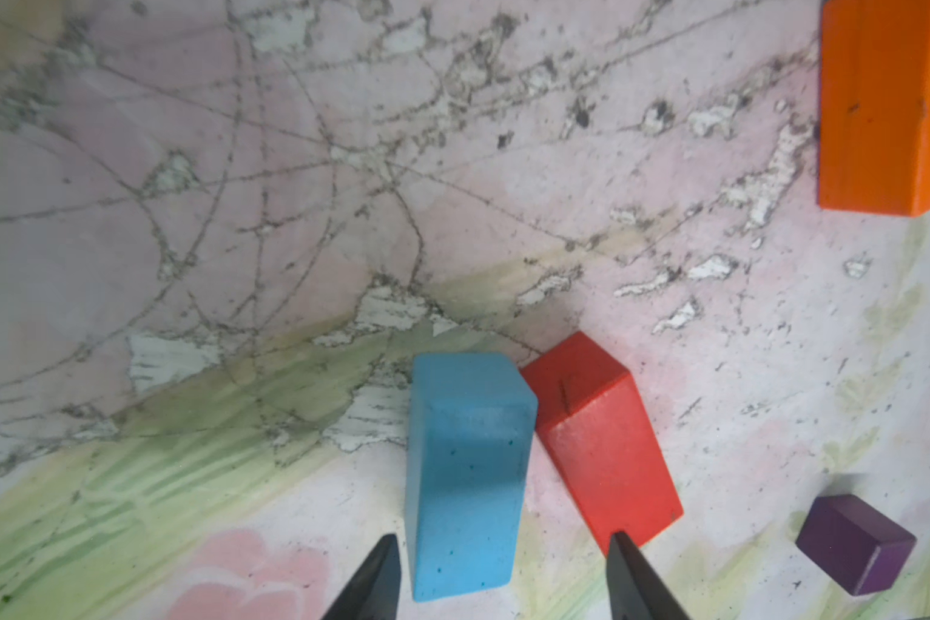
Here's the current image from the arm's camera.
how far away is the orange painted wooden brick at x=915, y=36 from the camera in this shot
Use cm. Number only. 10.5
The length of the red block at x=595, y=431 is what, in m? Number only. 0.064
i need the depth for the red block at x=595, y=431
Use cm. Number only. 10.9
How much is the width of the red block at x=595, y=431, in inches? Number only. 1.1
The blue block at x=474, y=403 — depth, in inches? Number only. 3.8
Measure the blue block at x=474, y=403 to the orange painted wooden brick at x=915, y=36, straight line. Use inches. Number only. 5.6
